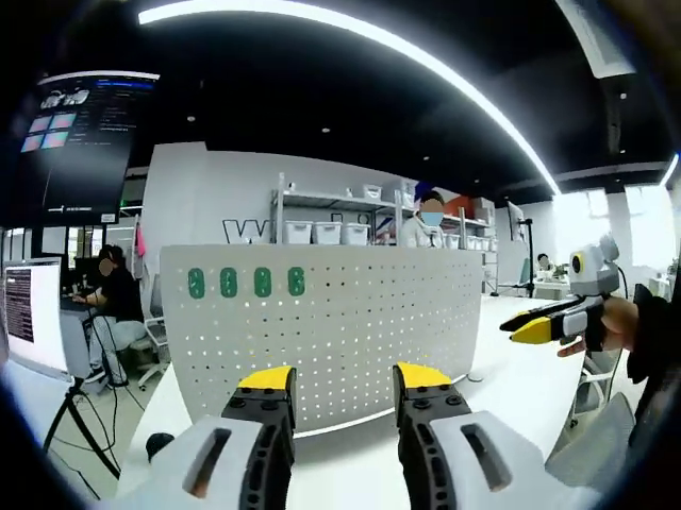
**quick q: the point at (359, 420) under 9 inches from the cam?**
No

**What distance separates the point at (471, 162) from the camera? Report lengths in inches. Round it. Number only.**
116

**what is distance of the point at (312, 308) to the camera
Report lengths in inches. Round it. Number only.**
14

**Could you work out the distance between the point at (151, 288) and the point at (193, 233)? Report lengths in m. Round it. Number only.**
0.85

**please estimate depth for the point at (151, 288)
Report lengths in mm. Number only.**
1842

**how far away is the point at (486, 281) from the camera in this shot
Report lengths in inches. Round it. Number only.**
150

